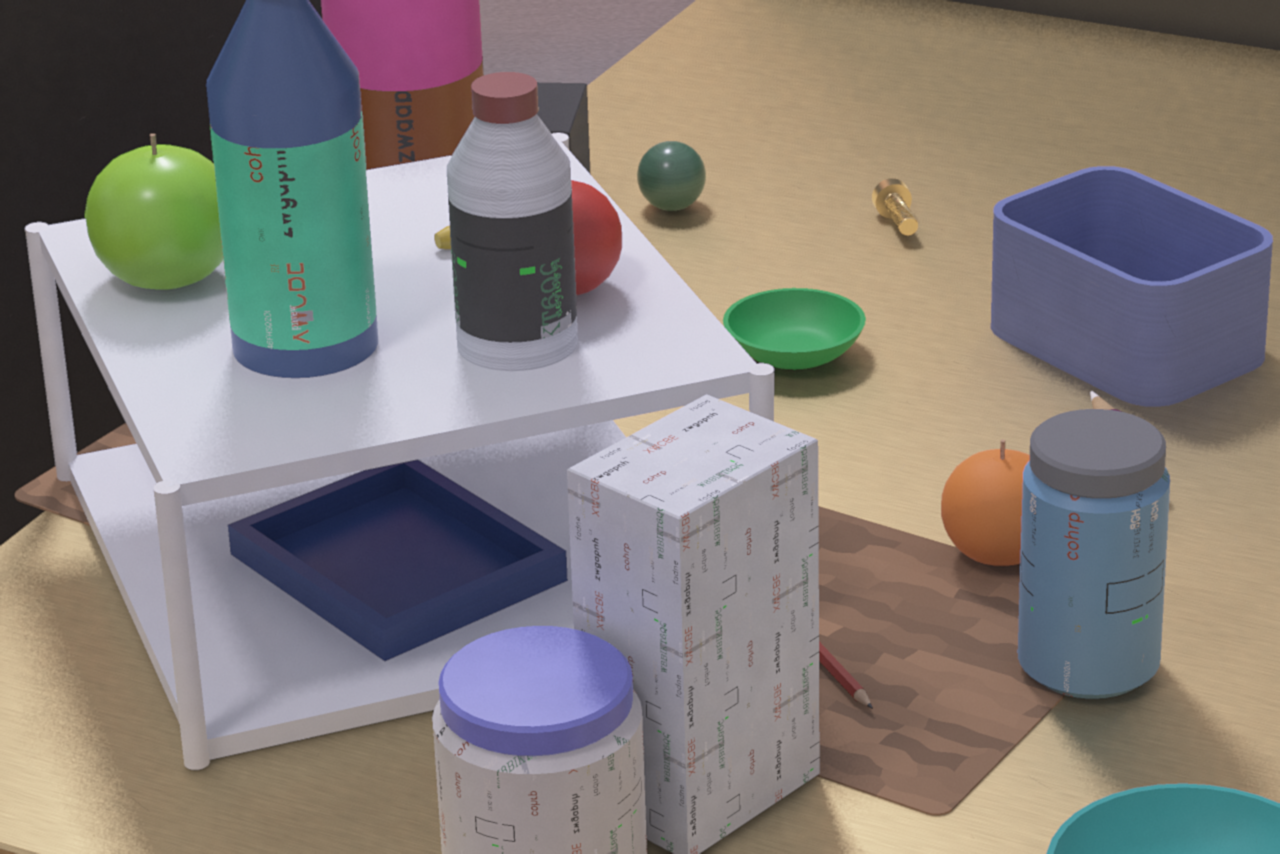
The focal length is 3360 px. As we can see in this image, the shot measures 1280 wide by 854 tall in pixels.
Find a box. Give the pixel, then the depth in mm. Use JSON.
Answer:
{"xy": [707, 608], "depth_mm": 1422}

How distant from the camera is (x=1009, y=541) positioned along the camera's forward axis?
165.4 centimetres

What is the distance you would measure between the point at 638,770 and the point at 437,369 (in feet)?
0.806

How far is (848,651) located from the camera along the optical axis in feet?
5.307

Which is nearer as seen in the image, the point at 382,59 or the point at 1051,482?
the point at 1051,482

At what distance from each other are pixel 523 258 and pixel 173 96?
0.809 m

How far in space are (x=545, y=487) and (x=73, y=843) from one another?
35.5 centimetres

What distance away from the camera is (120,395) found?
1.558m

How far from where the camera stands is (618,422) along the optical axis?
1.830 metres

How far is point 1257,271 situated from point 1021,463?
0.247 meters

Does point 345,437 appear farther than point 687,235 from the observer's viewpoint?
No

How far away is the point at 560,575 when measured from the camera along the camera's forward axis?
1.656 metres

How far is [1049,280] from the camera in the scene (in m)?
1.853

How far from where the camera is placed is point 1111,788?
1.513 m

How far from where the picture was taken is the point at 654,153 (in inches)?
80.65

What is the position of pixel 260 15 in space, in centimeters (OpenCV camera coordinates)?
(-17.0, -18.4, 150.4)

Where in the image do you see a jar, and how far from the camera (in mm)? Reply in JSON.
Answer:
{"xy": [1093, 553], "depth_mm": 1531}

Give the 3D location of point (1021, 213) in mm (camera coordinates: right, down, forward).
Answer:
(216, -121, 1902)
